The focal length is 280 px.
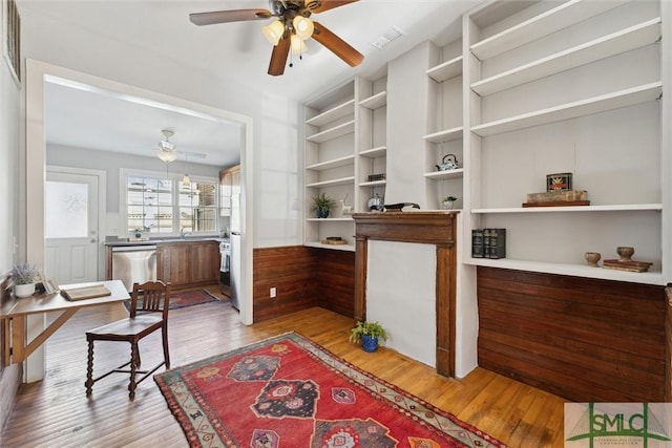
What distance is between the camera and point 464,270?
7.49 feet

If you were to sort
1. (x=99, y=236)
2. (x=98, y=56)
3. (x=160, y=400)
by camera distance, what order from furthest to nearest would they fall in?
(x=99, y=236)
(x=98, y=56)
(x=160, y=400)

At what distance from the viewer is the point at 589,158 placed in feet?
6.23

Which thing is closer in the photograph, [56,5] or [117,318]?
[56,5]

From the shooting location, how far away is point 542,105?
2.09m

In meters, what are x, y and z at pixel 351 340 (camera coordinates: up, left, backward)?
(-1.21, -0.16, -2.87)

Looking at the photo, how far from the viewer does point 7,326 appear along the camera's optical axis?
1.60 m

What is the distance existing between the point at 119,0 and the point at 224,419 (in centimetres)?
310

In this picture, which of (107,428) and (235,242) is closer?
(107,428)

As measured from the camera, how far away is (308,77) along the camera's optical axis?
323 cm

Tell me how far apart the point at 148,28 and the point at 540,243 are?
3.71 metres

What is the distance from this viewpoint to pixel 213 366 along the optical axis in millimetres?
2383

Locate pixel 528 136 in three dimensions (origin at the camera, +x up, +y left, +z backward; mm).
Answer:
(687, -1520, -2174)

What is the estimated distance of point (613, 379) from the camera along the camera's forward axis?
1.78 metres

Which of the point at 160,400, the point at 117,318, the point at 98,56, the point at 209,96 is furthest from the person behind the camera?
the point at 117,318

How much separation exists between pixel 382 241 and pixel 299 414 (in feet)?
5.31

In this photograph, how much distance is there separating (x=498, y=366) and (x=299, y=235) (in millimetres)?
2709

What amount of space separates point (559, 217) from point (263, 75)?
318 cm

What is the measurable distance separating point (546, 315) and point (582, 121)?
142 centimetres

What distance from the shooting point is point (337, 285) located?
3.80 m

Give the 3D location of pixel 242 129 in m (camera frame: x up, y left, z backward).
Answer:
(1.18, 1.17, -3.43)

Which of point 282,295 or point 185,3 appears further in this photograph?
point 282,295

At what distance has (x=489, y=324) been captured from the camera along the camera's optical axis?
2.36 m
